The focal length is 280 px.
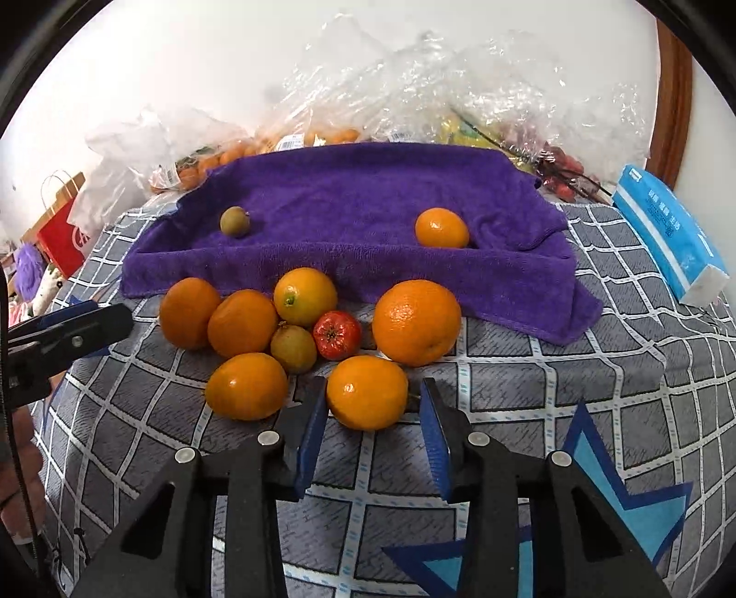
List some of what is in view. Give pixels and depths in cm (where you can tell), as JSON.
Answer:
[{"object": "red paper bag", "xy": [62, 230]}, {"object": "green-brown fruit", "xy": [235, 222], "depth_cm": 21.3}, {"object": "small orange", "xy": [442, 228], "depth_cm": 17.1}, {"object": "blue tissue pack", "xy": [667, 235]}, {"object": "purple towel", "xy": [359, 193], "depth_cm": 25.7}, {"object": "red fruit", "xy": [337, 335], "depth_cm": 13.3}]

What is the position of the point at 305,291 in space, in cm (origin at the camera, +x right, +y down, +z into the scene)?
(-3.4, -1.1, 13.7)

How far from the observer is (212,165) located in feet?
1.16

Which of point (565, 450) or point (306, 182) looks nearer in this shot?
point (565, 450)

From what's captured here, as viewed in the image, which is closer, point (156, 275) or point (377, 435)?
point (377, 435)

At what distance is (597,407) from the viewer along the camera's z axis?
10.2 cm

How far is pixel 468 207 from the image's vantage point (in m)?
0.23

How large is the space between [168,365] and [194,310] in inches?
1.83

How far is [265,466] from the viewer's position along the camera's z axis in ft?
0.21

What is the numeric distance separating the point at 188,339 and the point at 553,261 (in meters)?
0.21

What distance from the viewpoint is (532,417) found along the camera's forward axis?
10.9 cm

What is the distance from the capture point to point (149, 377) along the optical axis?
0.14 m

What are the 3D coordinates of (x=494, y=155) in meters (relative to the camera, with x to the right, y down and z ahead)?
(0.129, -0.169, 0.249)

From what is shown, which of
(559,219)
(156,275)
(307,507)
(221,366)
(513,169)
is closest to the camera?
(307,507)

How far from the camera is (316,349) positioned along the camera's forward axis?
0.447 feet

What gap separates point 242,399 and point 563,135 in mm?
414

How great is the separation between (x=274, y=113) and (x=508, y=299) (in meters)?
0.41

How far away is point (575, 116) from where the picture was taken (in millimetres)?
260
